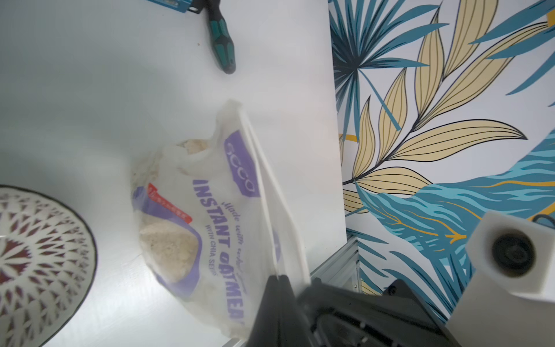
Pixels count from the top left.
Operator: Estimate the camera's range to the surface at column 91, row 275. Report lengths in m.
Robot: ~0.15m.
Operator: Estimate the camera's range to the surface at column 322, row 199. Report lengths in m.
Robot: ~0.49m.
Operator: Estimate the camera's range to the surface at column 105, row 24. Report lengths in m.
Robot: ~0.21m.
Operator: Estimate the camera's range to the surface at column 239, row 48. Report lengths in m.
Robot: ~0.32m.
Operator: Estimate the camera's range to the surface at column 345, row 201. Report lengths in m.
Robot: ~0.62m.
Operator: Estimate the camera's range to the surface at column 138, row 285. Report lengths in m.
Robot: ~0.22m.
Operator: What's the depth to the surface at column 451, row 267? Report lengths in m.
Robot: ~0.45m.
